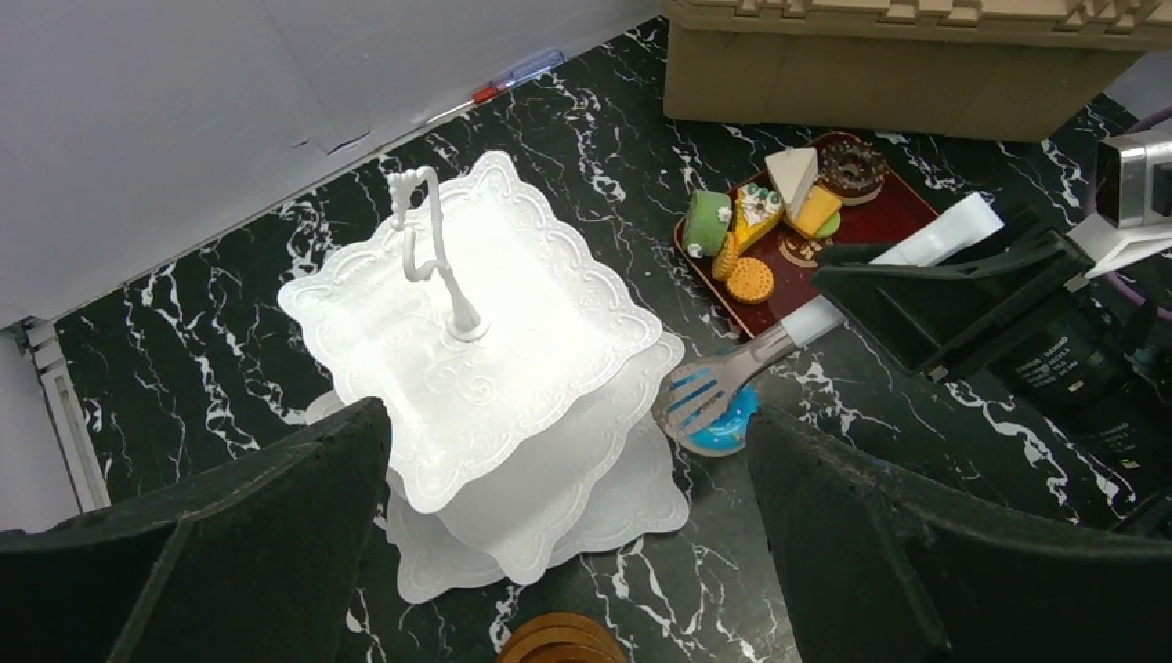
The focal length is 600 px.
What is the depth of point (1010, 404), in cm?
54.0
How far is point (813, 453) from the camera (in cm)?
10.8
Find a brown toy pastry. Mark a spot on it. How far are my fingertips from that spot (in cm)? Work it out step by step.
Where the fingertips would meet: pixel (565, 408), depth ≈ 14.9 cm
Brown toy pastry: pixel (751, 282), depth ≈ 57.8 cm
Forward = object depth - fingertip depth = 57.8 - 14.9 = 42.9 cm
Right of the fingertips ≈ 17.3 cm
Down from the fingertips ≈ -7.1 cm
Straight-line distance = √(forward² + right² + down²) = √(42.9² + 17.3² + (-7.1)²) = 46.8 cm
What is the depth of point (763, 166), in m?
0.65
